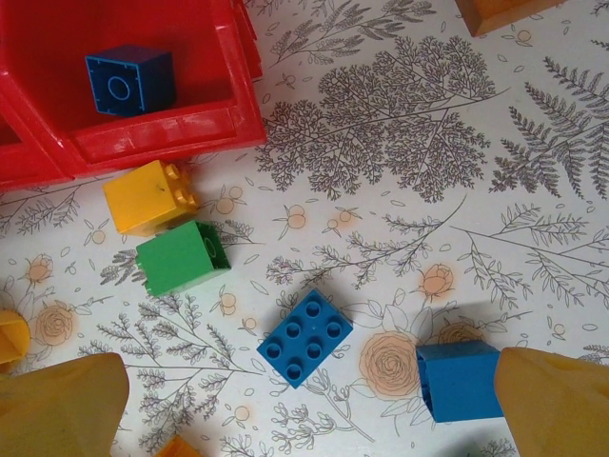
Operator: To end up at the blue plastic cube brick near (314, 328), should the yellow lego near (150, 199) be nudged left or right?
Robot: Right
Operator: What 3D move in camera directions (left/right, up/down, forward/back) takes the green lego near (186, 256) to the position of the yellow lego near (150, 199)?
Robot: 2.3 cm to the left, 3.2 cm up, 0.6 cm forward
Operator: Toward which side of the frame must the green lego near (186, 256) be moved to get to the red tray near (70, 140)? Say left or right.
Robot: Left
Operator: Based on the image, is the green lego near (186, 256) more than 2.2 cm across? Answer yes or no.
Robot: Yes
